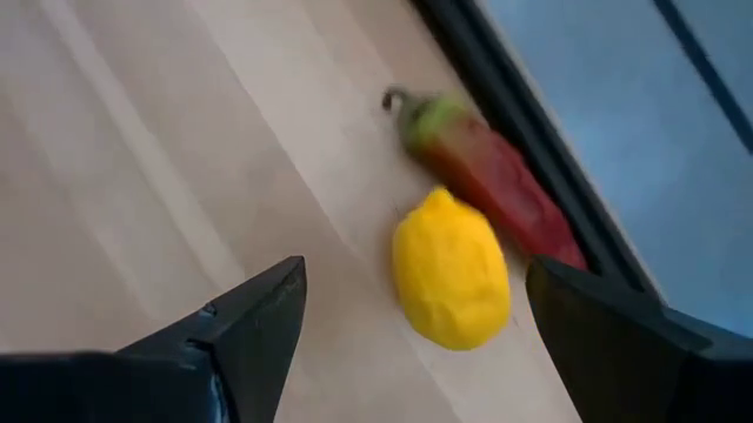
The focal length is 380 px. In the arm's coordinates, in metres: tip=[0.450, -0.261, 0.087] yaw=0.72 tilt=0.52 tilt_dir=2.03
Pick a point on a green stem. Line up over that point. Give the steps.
Green stem: at (433, 119)
Where the gripper would land: (374, 271)
Error right in the image ≈ 0.022 m
Error up in the image ≈ 0.067 m
Image right, in the arm's axes = (cos(yaw), sin(yaw)) = (cos(0.72), sin(0.72)) = (0.752, 0.659)
Image up, in the arm's axes = (-sin(yaw), cos(yaw)) = (-0.659, 0.752)
Move = error right * image right + error up * image up = 0.022 * (0.752, 0.659) + 0.067 * (-0.659, 0.752) = (-0.028, 0.065) m
Goal = tip + move = (0.450, -0.261) + (-0.028, 0.065) = (0.422, -0.196) m
Length of the move = sqrt((-0.028)^2 + 0.065^2) = 0.071 m
Lined up already (within 0.02 m)? 0.071 >= 0.02, so no
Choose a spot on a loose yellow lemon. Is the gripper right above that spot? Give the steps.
Loose yellow lemon: at (450, 273)
Where the gripper would land: (374, 271)
Error right in the image ≈ 0.024 m
Error up in the image ≈ 0.000 m
Image right, in the arm's axes = (cos(yaw), sin(yaw)) = (cos(0.72), sin(0.72)) = (0.752, 0.659)
Image up, in the arm's axes = (-sin(yaw), cos(yaw)) = (-0.659, 0.752)
Move = error right * image right + error up * image up = 0.024 * (0.752, 0.659) + 0.000 * (-0.659, 0.752) = (0.018, 0.016) m
Goal = tip + move = (0.450, -0.261) + (0.018, 0.016) = (0.468, -0.245) m
Length of the move = sqrt(0.018^2 + 0.016^2) = 0.024 m
Lined up (within 0.02 m)? 0.024 >= 0.02, so no
